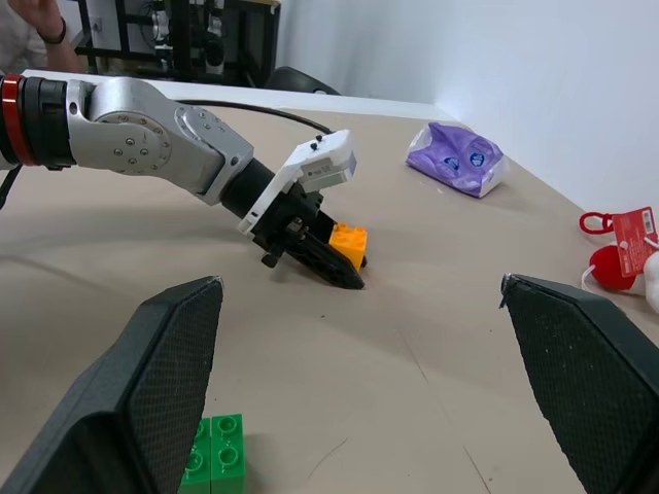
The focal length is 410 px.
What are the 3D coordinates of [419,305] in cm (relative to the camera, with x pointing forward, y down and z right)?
(34.6, 5.1, 7.9)

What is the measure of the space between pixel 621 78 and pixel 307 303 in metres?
0.512

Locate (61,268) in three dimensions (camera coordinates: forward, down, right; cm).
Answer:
(30.6, 1.7, -20.0)

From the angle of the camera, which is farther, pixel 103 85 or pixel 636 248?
pixel 636 248

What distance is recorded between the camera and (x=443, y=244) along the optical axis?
0.433m

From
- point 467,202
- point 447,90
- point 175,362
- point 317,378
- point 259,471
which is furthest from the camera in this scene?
point 447,90

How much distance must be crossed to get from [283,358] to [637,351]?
9.22 inches

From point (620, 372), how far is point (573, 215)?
1.890ft

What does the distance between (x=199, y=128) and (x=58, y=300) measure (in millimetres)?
156

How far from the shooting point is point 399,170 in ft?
1.886

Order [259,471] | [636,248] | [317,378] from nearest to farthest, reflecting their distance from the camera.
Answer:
[259,471], [317,378], [636,248]

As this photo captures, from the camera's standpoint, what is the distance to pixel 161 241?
354mm

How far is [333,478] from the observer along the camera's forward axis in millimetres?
216

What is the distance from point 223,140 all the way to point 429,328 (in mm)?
217

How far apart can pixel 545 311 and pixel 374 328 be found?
0.238 meters

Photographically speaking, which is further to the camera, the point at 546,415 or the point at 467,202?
the point at 467,202

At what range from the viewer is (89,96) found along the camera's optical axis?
0.270m

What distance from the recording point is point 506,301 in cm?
10.0

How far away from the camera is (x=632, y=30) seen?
1.672ft

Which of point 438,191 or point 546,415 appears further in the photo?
point 438,191

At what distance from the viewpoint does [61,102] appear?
25.6cm

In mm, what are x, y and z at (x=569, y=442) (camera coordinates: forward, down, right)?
(76, 37, 46)

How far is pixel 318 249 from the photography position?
13.07 inches
